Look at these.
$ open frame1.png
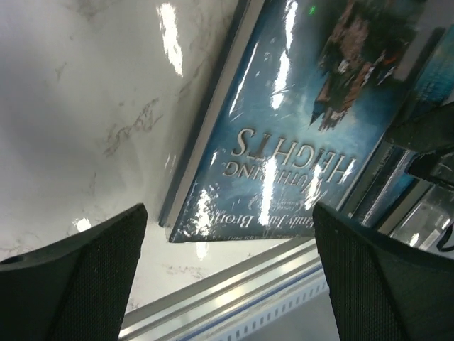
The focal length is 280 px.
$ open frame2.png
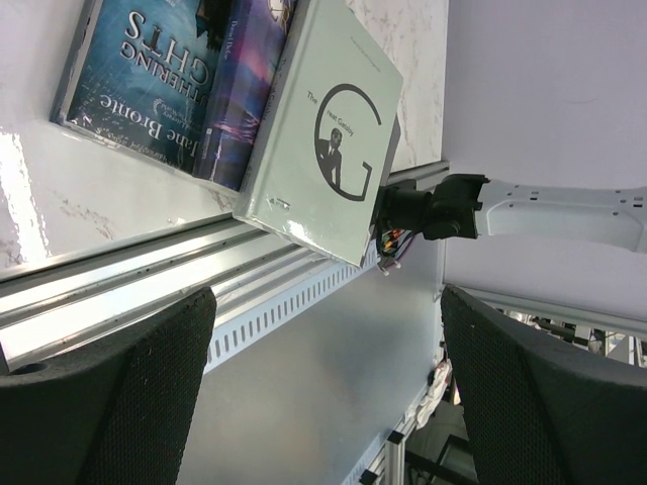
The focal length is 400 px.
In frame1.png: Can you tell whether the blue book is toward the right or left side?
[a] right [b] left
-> [a] right
